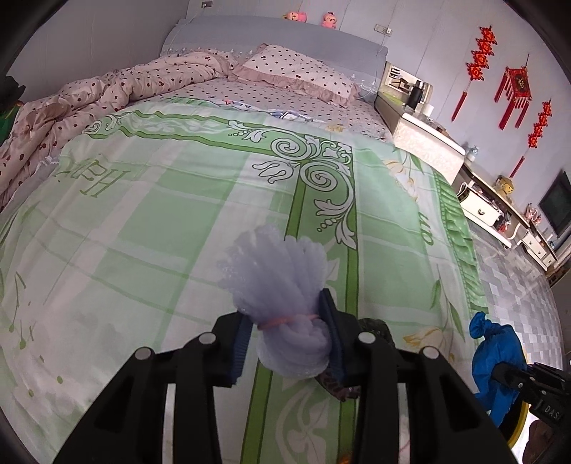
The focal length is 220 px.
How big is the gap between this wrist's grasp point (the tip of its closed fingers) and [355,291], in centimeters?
14.8

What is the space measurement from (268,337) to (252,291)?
23 millimetres

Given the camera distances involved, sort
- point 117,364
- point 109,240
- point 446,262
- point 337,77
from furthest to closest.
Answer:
1. point 337,77
2. point 446,262
3. point 109,240
4. point 117,364

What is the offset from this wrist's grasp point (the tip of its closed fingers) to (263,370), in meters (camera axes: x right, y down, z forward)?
(-0.020, 0.082, 0.048)

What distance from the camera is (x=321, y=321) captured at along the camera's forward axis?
0.099 metres

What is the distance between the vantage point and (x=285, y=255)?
0.107 metres

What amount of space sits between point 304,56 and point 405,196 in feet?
4.863

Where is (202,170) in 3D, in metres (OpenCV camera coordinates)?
(-0.135, -0.119, 0.324)

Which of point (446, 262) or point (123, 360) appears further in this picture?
point (446, 262)

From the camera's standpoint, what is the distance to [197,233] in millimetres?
255

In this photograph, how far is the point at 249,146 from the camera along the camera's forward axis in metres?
0.375

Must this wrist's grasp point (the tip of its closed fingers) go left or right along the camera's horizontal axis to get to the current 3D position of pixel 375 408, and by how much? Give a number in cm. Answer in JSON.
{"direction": "right", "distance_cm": 2.6}

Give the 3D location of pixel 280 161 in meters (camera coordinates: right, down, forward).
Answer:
(-0.009, -0.144, 0.366)

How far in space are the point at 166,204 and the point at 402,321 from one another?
34.5cm

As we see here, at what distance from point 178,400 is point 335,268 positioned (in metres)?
0.238

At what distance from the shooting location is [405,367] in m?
0.064

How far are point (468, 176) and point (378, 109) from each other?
3.240ft

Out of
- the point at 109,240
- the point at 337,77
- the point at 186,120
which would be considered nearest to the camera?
the point at 109,240

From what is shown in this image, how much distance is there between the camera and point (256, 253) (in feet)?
0.340

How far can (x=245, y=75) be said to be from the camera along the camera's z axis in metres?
1.075

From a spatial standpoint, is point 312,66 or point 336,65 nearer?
point 312,66

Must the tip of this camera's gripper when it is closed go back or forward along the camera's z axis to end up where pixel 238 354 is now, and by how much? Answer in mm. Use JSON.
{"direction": "back", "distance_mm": 53}

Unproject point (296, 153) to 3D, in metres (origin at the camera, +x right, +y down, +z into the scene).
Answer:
(0.020, -0.168, 0.385)

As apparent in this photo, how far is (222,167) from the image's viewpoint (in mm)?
334

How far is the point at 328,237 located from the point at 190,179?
225mm

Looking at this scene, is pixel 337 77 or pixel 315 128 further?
pixel 337 77

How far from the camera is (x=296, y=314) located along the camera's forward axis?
0.099 metres
